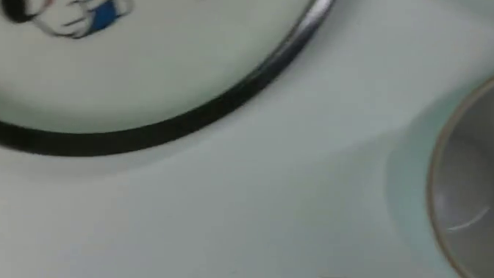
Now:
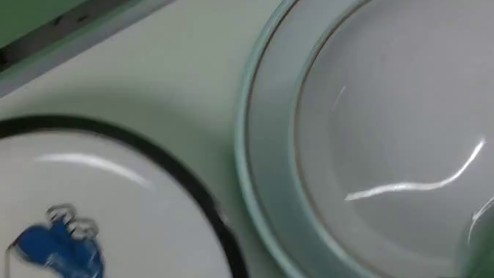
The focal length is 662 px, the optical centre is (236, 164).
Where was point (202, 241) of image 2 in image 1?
out of view
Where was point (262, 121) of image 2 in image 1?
out of view
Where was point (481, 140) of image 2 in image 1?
out of view
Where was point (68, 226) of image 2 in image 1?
out of view
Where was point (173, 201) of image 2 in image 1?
out of view
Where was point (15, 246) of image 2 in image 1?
out of view
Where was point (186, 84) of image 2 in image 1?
out of view
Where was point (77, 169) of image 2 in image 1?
out of view
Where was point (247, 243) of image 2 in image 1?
out of view
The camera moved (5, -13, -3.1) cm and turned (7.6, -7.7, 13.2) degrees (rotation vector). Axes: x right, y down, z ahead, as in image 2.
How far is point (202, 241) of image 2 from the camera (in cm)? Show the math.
In image 1: out of view, so can't triangulate
Depth ≈ 28.6 cm
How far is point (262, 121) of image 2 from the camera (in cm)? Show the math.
In image 1: out of view, so can't triangulate
Depth ≈ 29.5 cm
